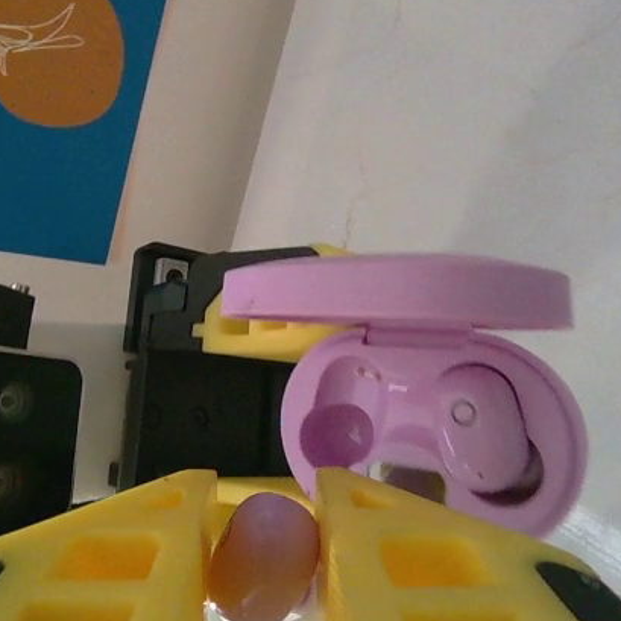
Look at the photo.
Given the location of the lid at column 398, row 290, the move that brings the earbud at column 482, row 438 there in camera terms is 18 millimetres left, 24 millimetres up and 18 millimetres back.
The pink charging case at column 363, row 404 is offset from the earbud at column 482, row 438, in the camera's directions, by 16 millimetres left, 1 millimetre up and 20 millimetres forward.
